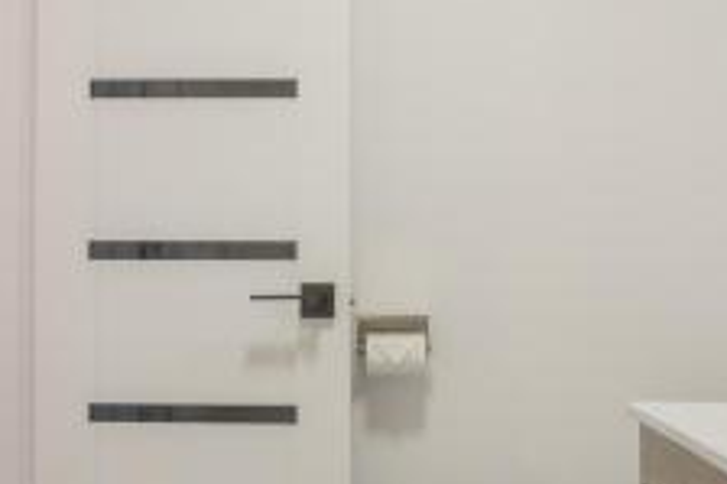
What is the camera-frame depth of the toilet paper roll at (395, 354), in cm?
196.7
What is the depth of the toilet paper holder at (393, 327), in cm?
200.8
